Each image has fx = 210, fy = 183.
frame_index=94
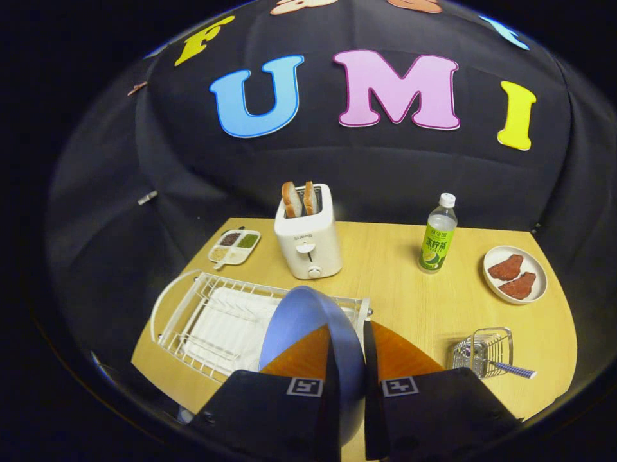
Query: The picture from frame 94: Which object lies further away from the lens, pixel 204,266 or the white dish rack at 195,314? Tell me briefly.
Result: Farther: pixel 204,266
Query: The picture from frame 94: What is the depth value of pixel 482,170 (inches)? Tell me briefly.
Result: 18.2 inches, roughly.
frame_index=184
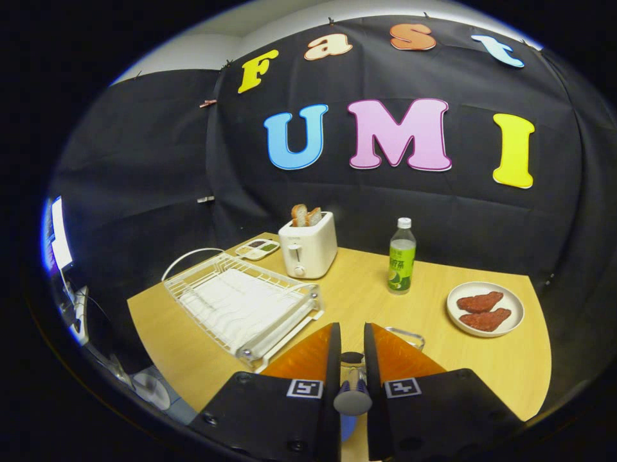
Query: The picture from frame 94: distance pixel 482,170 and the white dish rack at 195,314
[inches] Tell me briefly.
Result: 36.9 inches
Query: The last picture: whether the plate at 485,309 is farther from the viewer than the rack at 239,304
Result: nope
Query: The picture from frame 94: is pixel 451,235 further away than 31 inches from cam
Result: nope
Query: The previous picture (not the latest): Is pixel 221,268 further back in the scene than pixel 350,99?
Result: yep
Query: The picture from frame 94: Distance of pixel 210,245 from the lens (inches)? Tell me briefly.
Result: Around 26.5 inches.
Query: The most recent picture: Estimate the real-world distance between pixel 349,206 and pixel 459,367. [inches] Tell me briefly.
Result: ~26.5 inches
